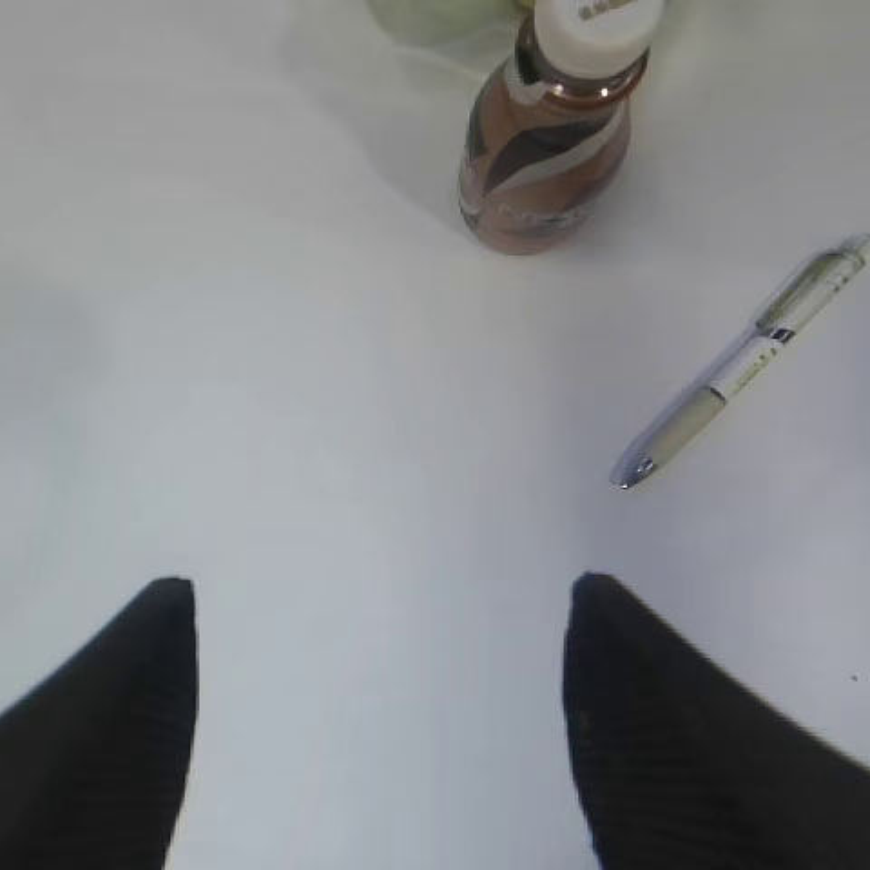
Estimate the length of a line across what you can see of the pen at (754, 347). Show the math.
True span: about 15.1 cm
Edge pixels: (620, 487), (864, 234)
Span in the image = sqrt((864 - 620)^2 + (487 - 234)^2) = 351 px
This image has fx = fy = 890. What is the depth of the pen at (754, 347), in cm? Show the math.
Distance = focal length * true span / span in the image = 890 * 15.1 / 351 = 38.3 cm
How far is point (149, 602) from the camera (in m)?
0.11
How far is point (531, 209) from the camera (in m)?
0.32
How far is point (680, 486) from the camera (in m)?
0.38
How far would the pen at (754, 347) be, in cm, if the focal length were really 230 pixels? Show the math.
Distance = focal length * true span / span in the image = 230 * 15.1 / 351 = 9.9 cm
